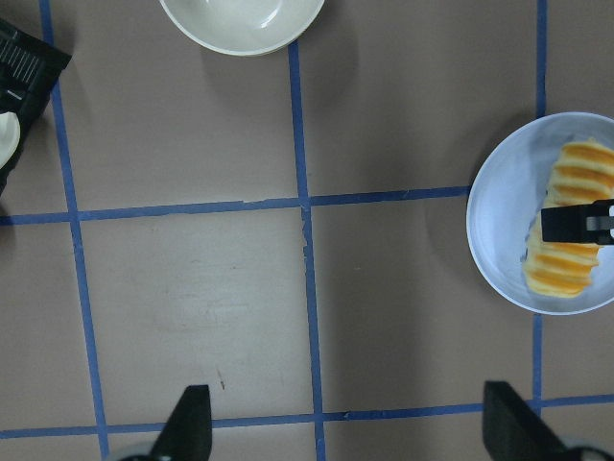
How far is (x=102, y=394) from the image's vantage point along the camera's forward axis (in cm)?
49.0

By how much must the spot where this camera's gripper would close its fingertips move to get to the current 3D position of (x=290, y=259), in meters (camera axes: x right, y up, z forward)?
(-0.033, 0.029, 0.308)

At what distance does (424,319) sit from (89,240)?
1.193ft

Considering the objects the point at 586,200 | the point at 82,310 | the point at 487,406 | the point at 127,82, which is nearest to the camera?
the point at 487,406

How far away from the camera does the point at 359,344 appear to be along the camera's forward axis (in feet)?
1.579

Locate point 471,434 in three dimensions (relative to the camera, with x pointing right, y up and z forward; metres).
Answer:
(0.181, -0.226, 0.497)

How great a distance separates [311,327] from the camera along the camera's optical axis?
479 millimetres

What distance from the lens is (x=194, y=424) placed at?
0.413 feet

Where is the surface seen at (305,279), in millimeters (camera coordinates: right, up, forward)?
(-4, -50, 472)

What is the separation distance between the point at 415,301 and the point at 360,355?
85 mm

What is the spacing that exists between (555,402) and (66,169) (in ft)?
1.907

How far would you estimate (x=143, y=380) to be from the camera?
48.8 cm

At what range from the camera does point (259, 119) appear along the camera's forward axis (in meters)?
0.448

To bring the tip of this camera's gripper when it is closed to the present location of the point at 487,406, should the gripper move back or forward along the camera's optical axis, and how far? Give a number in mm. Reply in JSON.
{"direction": "back", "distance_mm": 19}

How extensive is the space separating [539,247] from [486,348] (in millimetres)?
125

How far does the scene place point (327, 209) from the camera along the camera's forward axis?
0.461 meters

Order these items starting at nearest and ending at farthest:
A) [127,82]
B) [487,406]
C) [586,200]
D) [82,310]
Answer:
[487,406], [586,200], [127,82], [82,310]

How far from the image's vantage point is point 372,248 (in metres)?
0.467

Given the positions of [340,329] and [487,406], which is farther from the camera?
[340,329]

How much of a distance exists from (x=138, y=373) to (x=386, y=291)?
28.4 centimetres

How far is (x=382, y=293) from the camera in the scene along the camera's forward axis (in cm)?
47.3

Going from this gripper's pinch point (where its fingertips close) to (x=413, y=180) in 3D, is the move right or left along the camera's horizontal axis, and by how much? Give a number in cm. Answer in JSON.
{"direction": "right", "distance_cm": 9.5}

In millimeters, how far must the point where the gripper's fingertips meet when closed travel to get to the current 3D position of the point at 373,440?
384

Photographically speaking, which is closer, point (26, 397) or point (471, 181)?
point (471, 181)

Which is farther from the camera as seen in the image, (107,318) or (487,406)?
(107,318)

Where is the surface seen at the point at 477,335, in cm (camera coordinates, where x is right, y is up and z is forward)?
(18.1, -11.2, 48.0)

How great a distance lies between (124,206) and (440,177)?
1.075 ft
